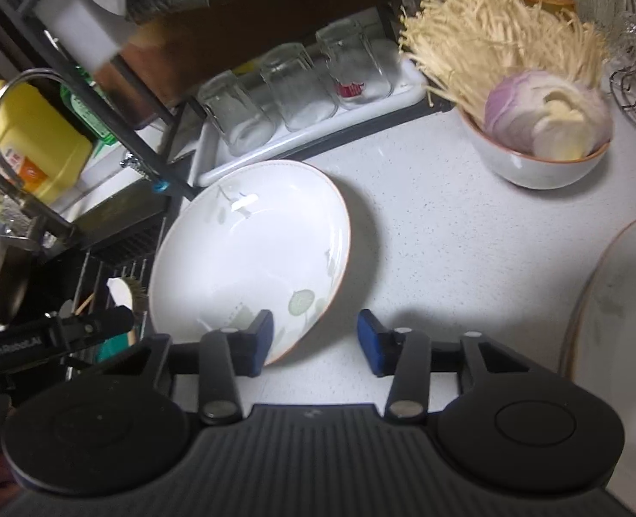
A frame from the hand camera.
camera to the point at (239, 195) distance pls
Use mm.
289
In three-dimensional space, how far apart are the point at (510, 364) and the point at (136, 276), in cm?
52
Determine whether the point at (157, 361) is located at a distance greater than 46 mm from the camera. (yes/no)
Yes
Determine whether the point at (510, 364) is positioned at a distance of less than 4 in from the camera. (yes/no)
Yes
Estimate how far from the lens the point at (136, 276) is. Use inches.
18
